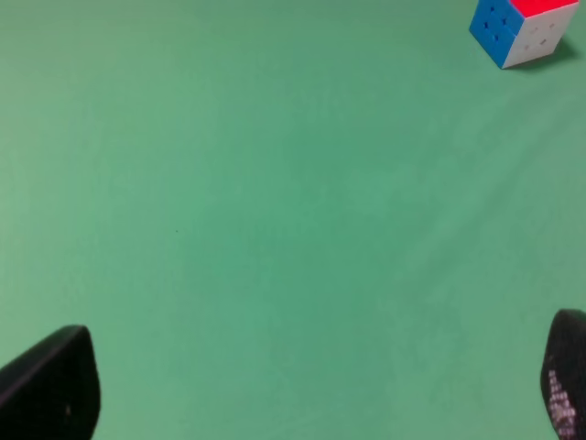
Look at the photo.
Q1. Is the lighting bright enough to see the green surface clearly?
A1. Yes, the green surface is evenly lit and easy to see.

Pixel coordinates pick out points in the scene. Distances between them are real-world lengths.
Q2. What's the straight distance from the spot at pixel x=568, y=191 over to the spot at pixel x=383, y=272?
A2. 16.3 centimetres.

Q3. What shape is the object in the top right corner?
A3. A cube

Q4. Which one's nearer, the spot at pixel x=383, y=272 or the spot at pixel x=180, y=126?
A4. The spot at pixel x=383, y=272.

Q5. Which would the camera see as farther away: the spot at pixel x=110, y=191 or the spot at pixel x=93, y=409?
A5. The spot at pixel x=110, y=191.

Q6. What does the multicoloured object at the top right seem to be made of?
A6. It seems to be made of smooth plastic.

